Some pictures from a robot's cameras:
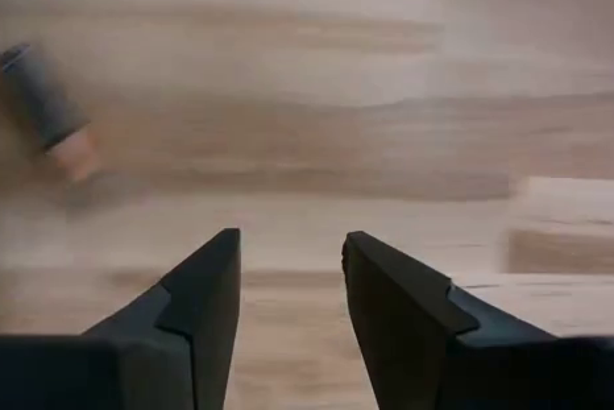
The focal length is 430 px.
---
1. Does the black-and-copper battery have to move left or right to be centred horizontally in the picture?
right
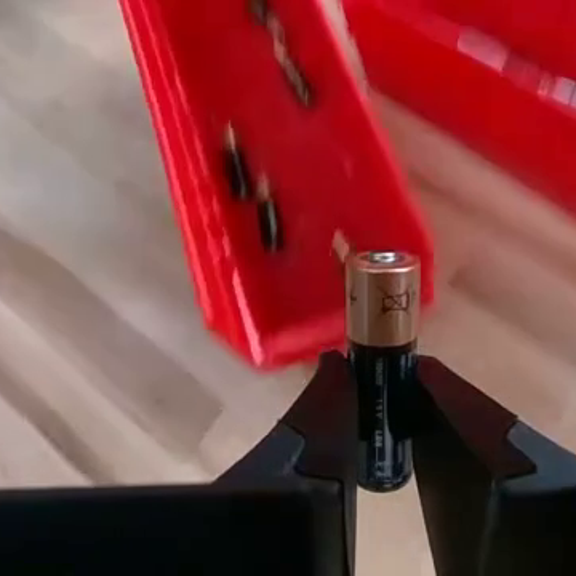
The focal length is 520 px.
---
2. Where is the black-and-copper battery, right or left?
right
